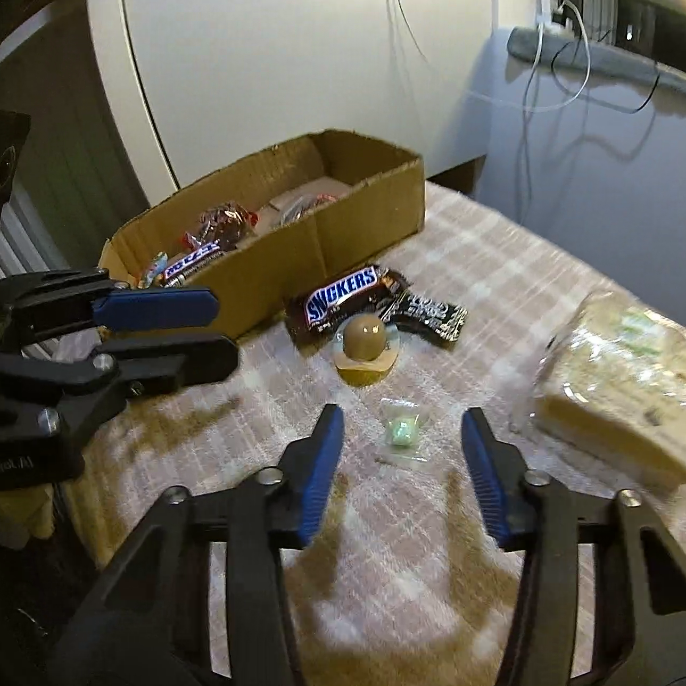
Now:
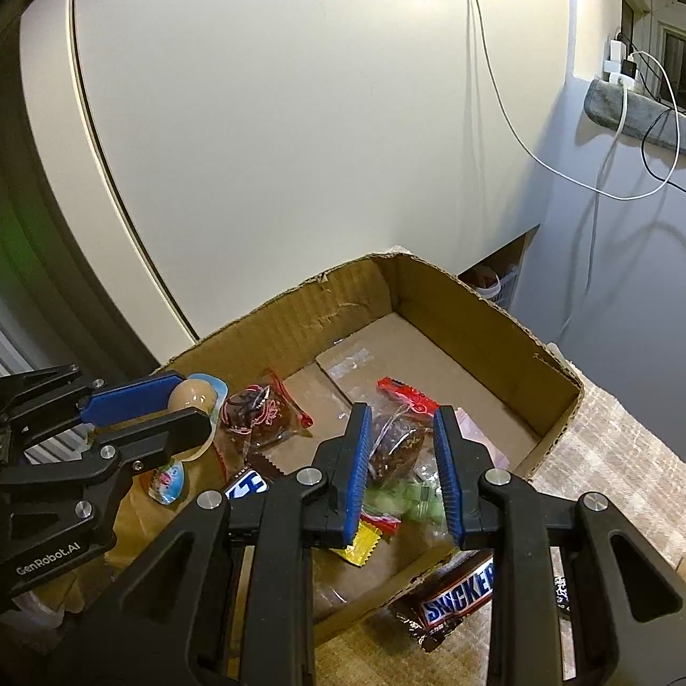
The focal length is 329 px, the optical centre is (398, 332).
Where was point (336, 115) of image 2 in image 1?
[290, 61]
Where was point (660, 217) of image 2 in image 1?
[587, 131]
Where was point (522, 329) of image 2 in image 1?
[388, 142]
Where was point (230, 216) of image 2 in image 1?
[219, 124]
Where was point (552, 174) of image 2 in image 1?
[486, 107]
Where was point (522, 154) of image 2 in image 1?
[453, 90]
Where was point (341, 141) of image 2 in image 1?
[294, 77]
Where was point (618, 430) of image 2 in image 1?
[493, 224]
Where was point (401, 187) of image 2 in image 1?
[341, 109]
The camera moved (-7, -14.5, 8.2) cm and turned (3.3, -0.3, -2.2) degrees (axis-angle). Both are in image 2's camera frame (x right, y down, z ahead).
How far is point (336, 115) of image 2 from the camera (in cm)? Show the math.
Same point in image 1: (290, 61)
Lens distortion: too large to triangulate
Depth by eye ≈ 22.4 cm
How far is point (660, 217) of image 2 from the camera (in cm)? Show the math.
Same point in image 1: (587, 131)
Lens distortion: too large to triangulate
Depth by eye ≈ 39.1 cm
